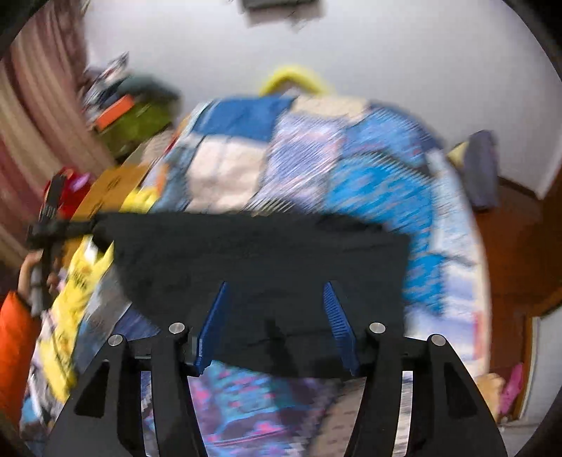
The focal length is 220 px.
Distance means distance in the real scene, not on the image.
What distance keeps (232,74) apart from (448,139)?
57.05 inches

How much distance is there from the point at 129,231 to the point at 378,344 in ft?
1.142

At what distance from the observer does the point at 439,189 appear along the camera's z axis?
0.366m

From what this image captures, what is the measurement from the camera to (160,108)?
1322 millimetres

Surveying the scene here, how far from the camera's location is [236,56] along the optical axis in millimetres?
989

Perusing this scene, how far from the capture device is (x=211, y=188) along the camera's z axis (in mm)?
499

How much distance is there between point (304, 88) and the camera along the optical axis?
3.476ft

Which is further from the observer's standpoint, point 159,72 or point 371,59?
point 159,72

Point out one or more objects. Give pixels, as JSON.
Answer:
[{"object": "orange sleeve", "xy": [16, 338]}]

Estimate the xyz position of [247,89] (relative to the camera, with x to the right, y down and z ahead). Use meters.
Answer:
(-0.175, -0.926, 1.182)

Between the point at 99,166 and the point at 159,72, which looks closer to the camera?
the point at 159,72

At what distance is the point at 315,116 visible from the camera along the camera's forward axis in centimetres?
53.1

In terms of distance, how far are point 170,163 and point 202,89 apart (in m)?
1.143

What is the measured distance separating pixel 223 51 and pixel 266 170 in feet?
3.673

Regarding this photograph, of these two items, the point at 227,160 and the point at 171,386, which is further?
the point at 227,160

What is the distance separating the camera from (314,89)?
1.046 metres

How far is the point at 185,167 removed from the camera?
0.485m

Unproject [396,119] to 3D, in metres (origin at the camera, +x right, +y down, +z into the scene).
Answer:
(0.336, -0.311, 0.471)
